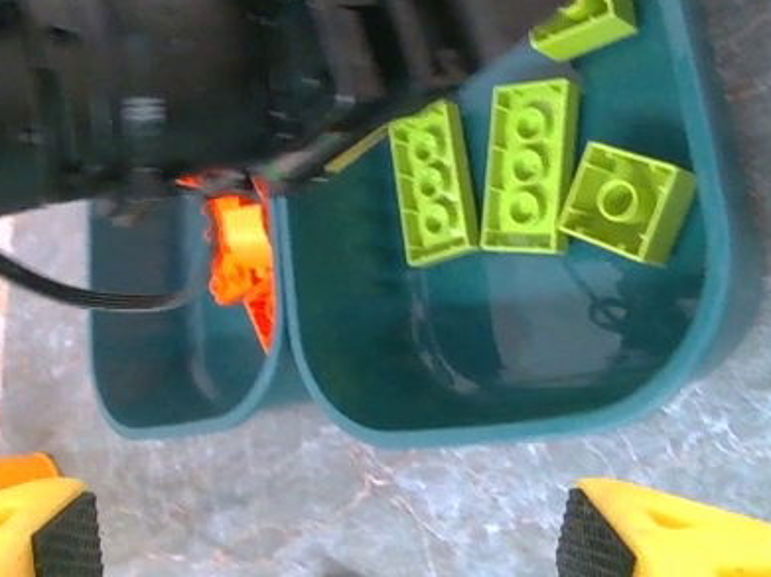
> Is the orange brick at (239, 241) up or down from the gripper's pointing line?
down
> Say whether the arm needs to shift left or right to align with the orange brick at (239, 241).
left
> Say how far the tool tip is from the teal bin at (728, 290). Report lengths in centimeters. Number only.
13.4
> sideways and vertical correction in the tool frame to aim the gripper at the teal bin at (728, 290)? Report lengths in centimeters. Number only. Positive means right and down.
(9.7, 2.3)
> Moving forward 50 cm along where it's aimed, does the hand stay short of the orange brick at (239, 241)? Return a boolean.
false
